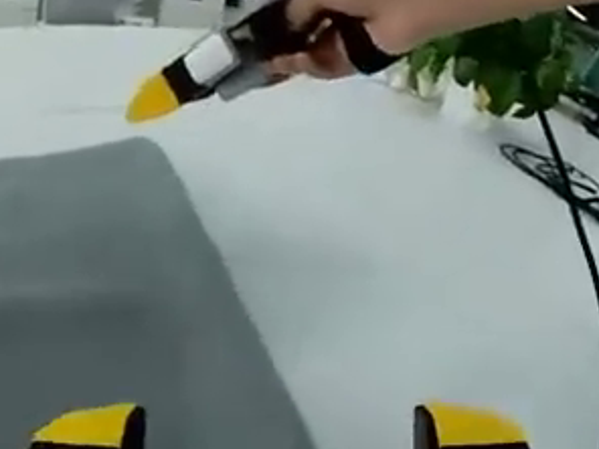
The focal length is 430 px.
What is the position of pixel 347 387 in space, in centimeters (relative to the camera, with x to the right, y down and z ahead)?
(2.6, 8.9, 22.1)

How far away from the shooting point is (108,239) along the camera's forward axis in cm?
27.2

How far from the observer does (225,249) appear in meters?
0.297

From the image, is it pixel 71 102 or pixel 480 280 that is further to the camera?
pixel 71 102

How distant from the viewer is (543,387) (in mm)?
249

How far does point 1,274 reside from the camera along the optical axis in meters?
0.217

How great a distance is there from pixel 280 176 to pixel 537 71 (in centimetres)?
55.4

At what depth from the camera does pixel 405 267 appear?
33.1 cm

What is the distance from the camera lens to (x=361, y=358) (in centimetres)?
24.2

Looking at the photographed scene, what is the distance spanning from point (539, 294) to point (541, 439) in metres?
0.171

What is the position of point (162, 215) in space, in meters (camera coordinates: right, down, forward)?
(-0.102, -0.007, 0.311)

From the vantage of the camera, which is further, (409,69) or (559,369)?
(409,69)

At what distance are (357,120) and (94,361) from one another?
0.530 meters

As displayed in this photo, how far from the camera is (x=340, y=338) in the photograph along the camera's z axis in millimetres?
251

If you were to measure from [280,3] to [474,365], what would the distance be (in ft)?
0.858

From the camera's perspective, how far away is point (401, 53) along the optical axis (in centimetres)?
24.2

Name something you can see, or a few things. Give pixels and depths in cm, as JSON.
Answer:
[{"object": "white table", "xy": [373, 229], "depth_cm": 37.0}]

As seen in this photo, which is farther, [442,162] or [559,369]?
[442,162]
